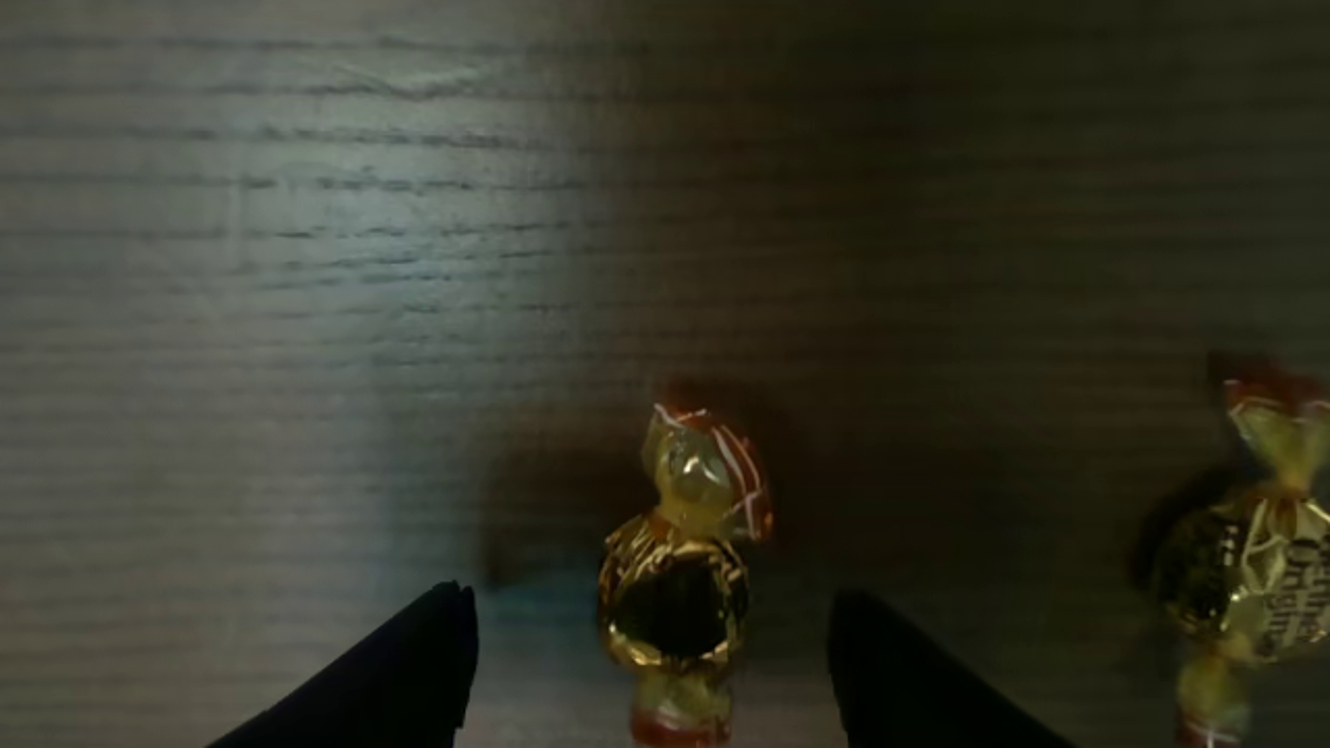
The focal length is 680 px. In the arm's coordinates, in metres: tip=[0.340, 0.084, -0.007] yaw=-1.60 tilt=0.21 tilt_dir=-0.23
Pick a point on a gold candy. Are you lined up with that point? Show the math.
Gold candy: pixel (676, 593)
Spot straight below the gripper: (663, 589)
Offset right in the picture: about 0.001 m
Offset up in the picture: about 0.007 m
Picture right, in the arm's axes = (cos(yaw), sin(yaw)) = (cos(-1.60), sin(-1.60)) = (-0.029, -1.000)
Picture up, in the arm's axes = (-sin(yaw), cos(yaw)) = (1.000, -0.029)
Move = offset right * picture right + offset up * picture up = 0.001 * (-0.029, -1.000) + 0.007 * (1.000, -0.029) = (0.007, -0.001) m
New position = tip + move = (0.340, 0.084) + (0.007, -0.001) = (0.347, 0.083) m
Length of the move = sqrt(0.007^2 + (-0.001)^2) = 0.007 m
Lined up (within 0.02 m)? 0.007 < 0.02, so yes
